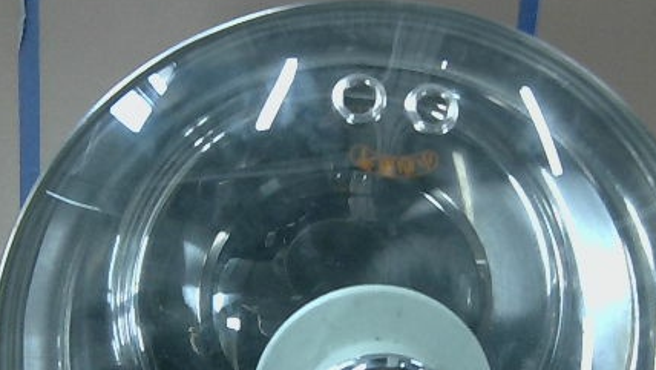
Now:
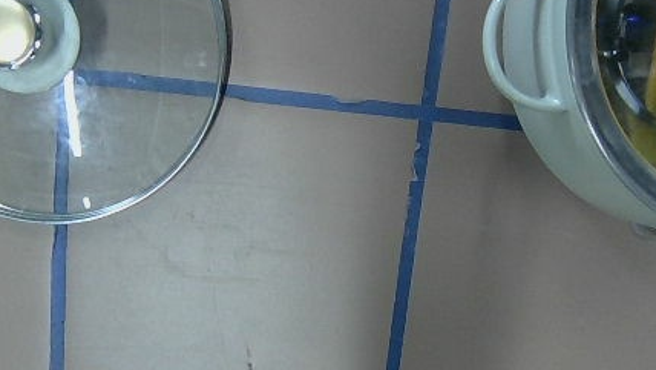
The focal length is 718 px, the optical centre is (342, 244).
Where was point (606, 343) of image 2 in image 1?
out of view
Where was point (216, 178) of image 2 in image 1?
out of view
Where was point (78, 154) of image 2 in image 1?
out of view
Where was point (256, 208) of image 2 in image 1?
out of view
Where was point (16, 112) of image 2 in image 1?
out of view
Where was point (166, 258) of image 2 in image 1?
out of view
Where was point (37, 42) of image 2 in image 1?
out of view
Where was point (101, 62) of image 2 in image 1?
out of view
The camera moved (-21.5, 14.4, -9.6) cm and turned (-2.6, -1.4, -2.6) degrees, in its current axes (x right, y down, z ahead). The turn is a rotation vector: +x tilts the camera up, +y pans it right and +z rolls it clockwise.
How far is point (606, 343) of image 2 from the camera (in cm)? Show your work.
In image 1: out of view, so can't triangulate
Estimated depth ~ 51.8 cm
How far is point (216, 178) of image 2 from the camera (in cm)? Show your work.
In image 1: out of view, so can't triangulate
Estimated depth ~ 48.6 cm
